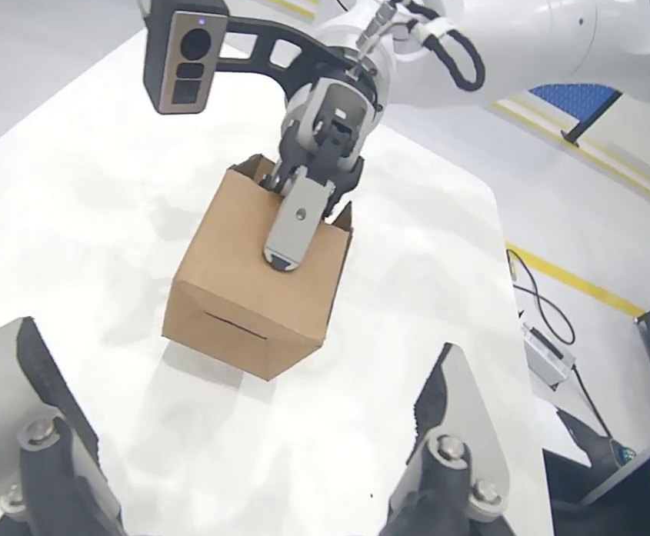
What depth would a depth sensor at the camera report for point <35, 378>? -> 70 millimetres
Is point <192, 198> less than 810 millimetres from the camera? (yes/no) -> yes
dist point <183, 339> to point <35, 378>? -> 143 millimetres
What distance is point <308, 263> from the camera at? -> 202 millimetres
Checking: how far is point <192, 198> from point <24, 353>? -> 314 millimetres
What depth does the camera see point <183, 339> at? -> 211 millimetres
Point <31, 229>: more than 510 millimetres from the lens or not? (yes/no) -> no
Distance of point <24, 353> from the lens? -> 72 millimetres
